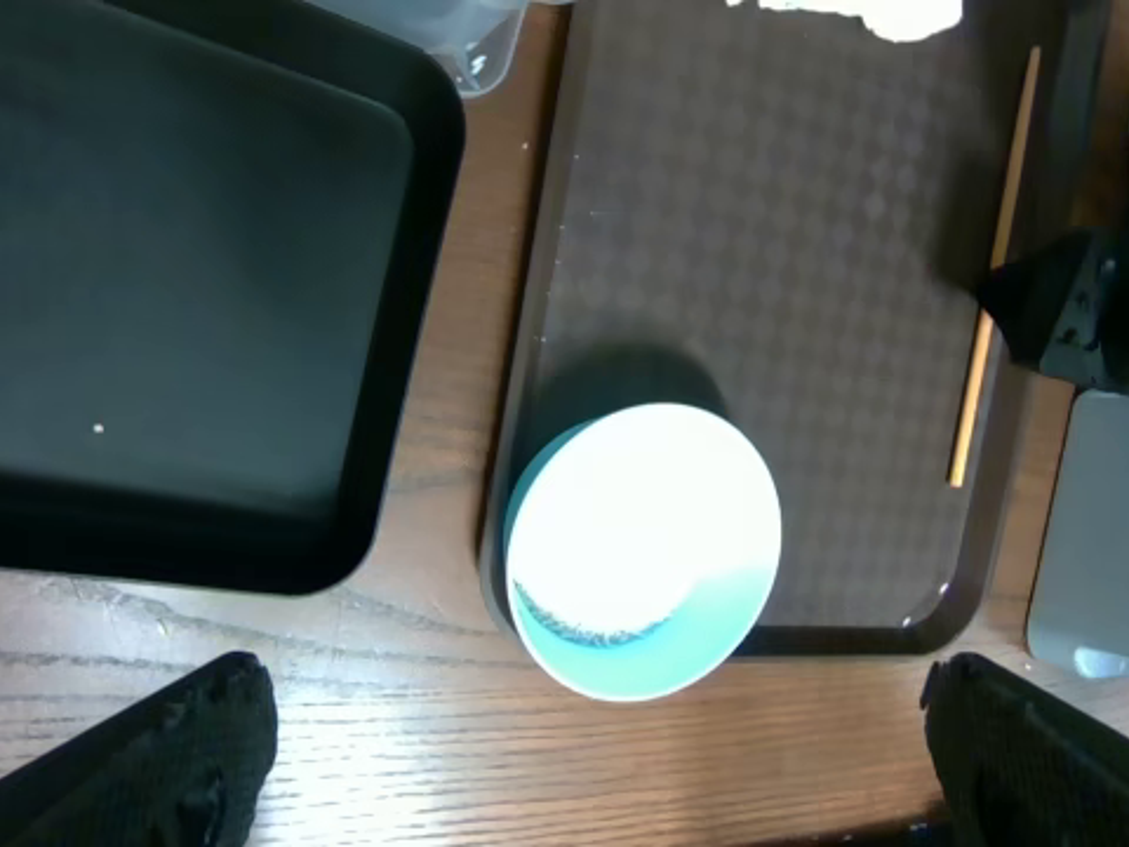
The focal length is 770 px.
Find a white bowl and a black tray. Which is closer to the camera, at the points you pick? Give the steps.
White bowl: at (643, 521), depth ≈ 33.4 cm
Black tray: at (151, 175), depth ≈ 25.3 cm
Comparison: 25.3 < 33.4
Answer: black tray
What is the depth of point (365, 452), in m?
0.286
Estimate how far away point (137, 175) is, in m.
0.252
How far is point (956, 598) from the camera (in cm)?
43.4
